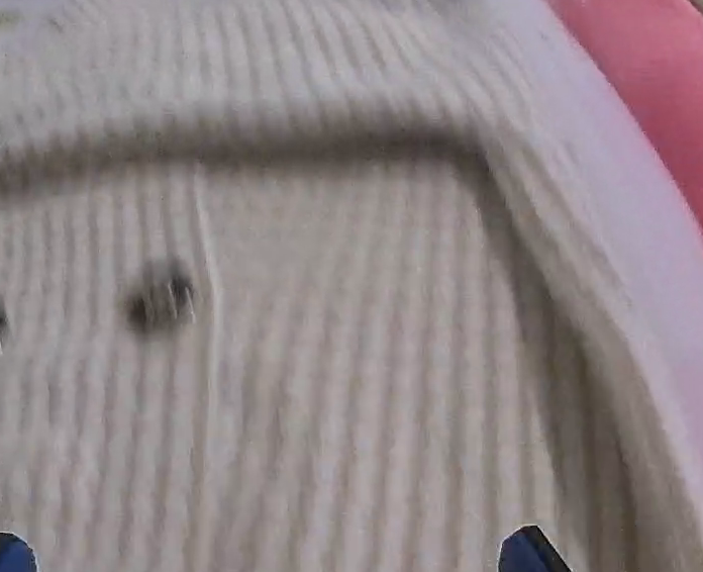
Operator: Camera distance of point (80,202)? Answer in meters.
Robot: About 0.246 meters.
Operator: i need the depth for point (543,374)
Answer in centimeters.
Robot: About 19.5 centimeters.
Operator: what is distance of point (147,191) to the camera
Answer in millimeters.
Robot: I'd estimate 248 millimeters.
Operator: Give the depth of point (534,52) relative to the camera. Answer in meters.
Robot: 0.320 meters.
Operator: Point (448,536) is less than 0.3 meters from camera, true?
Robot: yes
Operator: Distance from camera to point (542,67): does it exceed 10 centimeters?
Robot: yes
